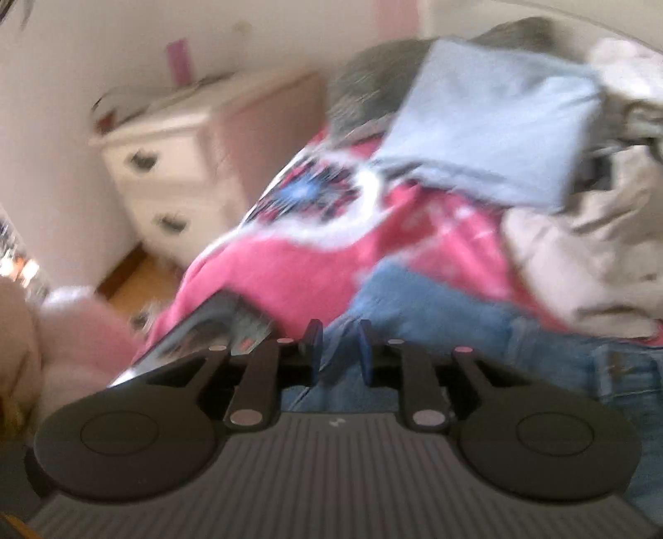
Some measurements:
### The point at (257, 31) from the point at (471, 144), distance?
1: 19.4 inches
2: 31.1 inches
2

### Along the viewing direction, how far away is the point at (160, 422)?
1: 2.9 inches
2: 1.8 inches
2

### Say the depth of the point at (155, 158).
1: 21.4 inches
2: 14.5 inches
1

